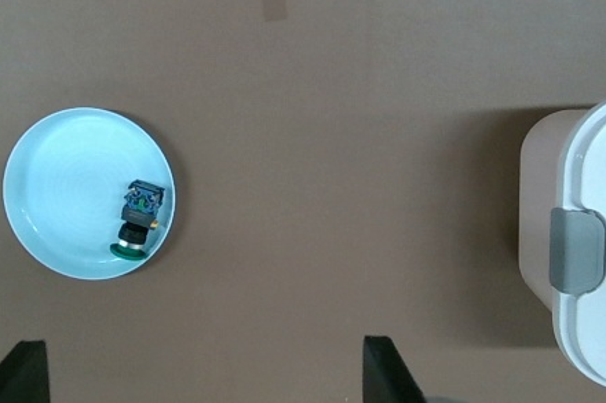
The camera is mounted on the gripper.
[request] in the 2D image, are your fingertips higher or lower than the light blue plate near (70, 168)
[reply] In the 2D image, the fingertips appear lower than the light blue plate near (70, 168).
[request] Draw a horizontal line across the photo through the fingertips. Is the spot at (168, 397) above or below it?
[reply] The spot at (168, 397) appears below the fingertips in the photo.
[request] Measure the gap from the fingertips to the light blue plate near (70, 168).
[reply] 44.4 centimeters from the fingertips.
